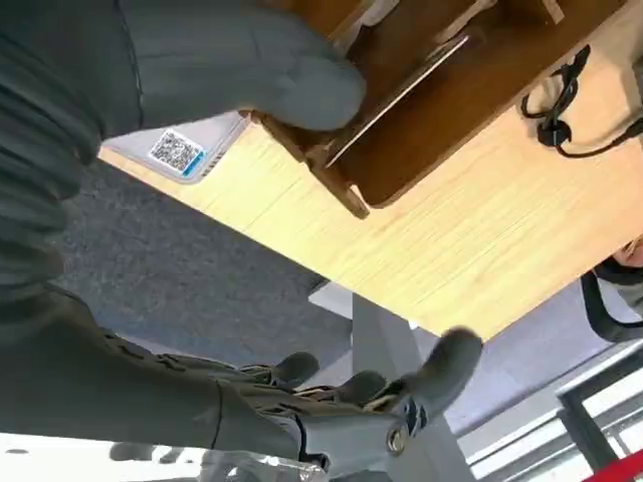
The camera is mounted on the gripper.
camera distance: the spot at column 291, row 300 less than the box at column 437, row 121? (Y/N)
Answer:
N
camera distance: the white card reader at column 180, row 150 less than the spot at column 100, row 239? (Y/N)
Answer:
Y
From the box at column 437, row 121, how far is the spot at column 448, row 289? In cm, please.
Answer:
About 33.1 centimeters.
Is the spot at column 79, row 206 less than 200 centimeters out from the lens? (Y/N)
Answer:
Y
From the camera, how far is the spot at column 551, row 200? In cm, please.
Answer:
I'd estimate 41.2 centimeters.
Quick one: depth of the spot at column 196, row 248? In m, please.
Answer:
About 1.448 meters.
